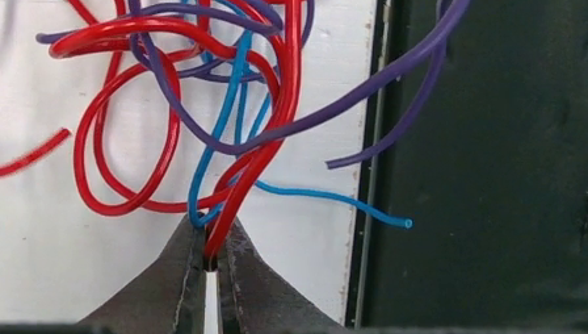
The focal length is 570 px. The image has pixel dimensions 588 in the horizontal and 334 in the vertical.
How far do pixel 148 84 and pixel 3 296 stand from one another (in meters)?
0.086

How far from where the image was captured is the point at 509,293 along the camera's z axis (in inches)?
7.46

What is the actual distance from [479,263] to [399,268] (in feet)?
0.081

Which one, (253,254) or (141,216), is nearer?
(253,254)

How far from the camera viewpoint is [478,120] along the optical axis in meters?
0.173

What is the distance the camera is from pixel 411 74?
0.168 m

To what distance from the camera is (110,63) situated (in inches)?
6.27

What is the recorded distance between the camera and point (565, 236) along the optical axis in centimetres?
18.6

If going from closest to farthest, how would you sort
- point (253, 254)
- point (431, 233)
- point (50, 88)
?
point (253, 254) → point (50, 88) → point (431, 233)

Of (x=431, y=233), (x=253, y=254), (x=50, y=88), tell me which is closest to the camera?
(x=253, y=254)

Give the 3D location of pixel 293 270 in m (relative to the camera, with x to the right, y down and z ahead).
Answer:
(-0.001, 0.032, 0.182)

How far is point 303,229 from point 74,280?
0.247 ft

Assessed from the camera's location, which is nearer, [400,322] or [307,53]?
[307,53]

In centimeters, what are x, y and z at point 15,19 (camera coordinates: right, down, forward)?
(-8.0, -4.2, 15.4)

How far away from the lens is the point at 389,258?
7.22 inches

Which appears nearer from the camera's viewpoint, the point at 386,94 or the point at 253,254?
the point at 253,254

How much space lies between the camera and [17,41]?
155 millimetres

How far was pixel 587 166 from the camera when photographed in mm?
180

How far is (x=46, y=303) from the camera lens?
17.8 cm

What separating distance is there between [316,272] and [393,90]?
0.200 feet

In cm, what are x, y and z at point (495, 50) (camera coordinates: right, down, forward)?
(5.6, -3.3, 16.8)

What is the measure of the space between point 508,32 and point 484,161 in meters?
0.037
